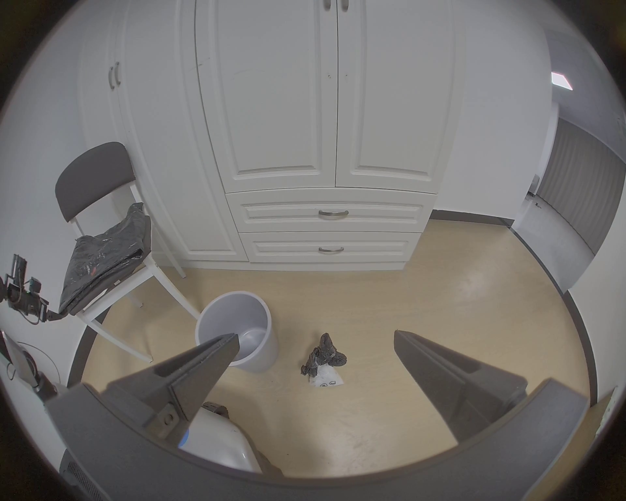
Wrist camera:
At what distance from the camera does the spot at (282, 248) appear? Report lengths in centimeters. Roughly 74.8 cm.
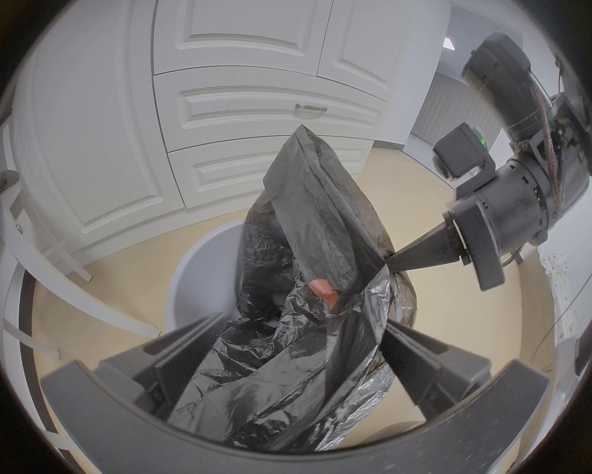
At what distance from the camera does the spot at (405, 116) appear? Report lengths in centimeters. Roughly 133.1 cm.
